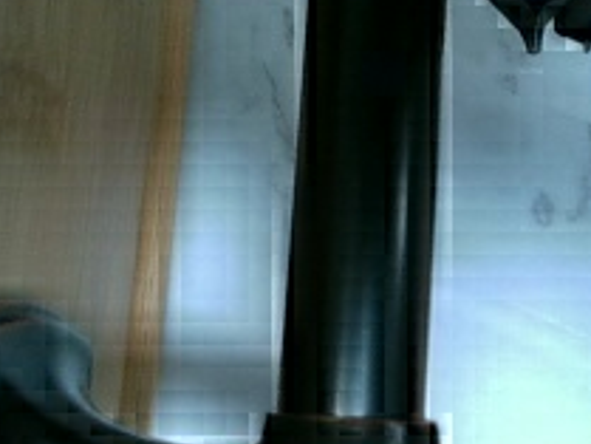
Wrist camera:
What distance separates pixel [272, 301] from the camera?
About 203mm from the camera.
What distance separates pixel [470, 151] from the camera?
About 202mm from the camera.
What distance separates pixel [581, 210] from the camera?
About 197mm from the camera.
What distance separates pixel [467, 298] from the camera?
About 198mm from the camera.
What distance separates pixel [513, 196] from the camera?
About 200mm from the camera.
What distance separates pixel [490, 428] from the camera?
About 193mm from the camera.
